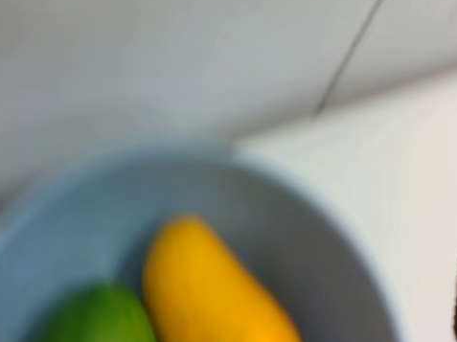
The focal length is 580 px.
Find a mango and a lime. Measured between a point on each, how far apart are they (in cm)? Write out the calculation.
Mango: at (221, 308), depth ~ 29.2 cm
Lime: at (98, 341), depth ~ 26.6 cm
Gap in the image plane ~ 5.7 cm
Depth gap = 29.2 - 26.6 = 2.6 cm
Straight-line distance = sqrt(gap in the image plane**2 + depth gap**2) = sqrt(5.7**2 + 2.6**2) = 6.3 cm
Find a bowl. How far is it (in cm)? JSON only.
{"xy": [336, 260], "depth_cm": 32.2}
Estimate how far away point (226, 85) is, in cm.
37.3
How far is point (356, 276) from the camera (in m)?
0.32
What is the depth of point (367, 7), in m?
0.37
